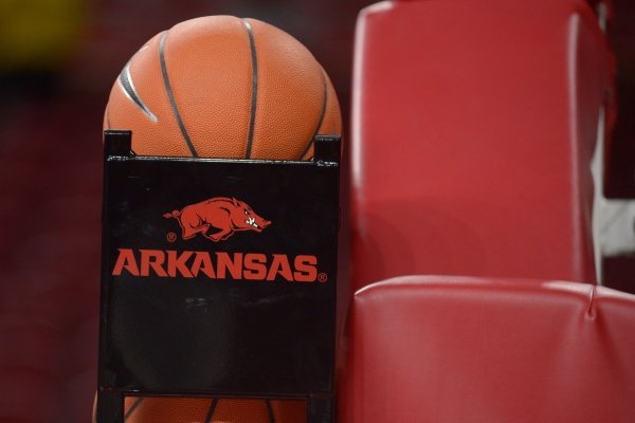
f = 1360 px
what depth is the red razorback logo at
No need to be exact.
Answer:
About 1.3 m.
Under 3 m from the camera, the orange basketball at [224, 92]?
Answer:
Yes.
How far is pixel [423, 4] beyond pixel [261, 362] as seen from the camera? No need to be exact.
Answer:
About 0.4 m.
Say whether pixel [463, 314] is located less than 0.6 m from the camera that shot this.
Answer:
No.
